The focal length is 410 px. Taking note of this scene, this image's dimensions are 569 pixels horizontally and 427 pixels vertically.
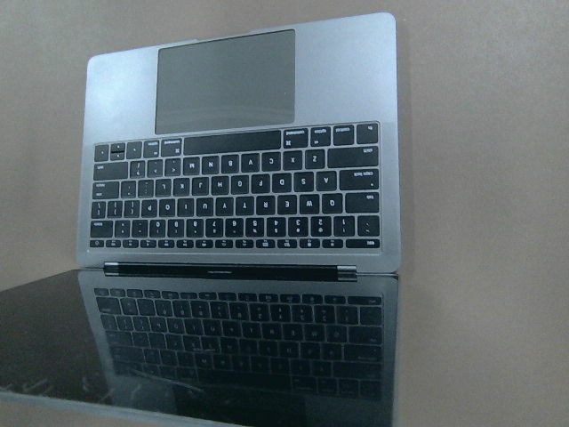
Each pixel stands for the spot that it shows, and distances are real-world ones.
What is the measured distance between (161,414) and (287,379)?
54 millimetres

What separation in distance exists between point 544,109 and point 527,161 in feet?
0.133

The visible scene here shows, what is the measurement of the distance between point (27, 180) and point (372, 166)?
36.1 centimetres

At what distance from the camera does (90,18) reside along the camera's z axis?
1.421ft

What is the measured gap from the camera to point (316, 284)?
1.020 feet

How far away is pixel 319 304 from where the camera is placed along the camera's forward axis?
26.5 centimetres

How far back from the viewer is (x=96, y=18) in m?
0.431

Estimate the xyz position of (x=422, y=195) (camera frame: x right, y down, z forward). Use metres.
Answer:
(0.108, -0.013, 0.323)

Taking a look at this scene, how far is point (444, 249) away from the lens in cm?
31.5

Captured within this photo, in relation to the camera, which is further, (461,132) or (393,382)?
(461,132)

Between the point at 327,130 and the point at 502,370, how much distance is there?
22.4cm

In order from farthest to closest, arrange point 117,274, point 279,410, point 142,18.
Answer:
point 142,18
point 117,274
point 279,410

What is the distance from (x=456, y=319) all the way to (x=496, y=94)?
0.572 feet

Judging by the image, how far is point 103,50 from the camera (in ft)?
1.392

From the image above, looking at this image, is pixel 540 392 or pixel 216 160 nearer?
pixel 540 392

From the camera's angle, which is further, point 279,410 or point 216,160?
point 216,160

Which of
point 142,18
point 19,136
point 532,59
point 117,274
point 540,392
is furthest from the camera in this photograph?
point 19,136

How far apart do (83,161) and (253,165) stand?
7.20 inches

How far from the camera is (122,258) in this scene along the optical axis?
385mm

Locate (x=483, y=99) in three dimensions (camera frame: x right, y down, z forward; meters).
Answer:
(0.153, -0.087, 0.318)

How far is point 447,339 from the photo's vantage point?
0.308 metres

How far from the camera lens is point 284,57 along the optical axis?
1.177ft

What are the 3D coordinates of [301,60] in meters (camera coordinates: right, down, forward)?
(0.014, -0.130, 0.354)
